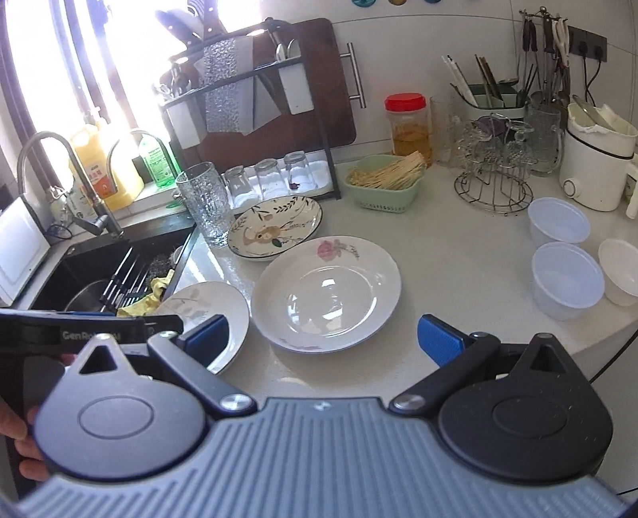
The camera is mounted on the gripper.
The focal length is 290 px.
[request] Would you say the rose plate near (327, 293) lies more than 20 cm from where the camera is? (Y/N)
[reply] Y
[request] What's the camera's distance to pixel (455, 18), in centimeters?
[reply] 47.3 cm
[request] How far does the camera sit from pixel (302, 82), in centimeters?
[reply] 45.4 cm
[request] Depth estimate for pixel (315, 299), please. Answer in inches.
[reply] 15.7 in
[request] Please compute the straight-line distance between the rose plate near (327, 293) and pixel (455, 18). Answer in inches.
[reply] 25.8 in
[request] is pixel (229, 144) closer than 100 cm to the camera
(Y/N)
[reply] Y
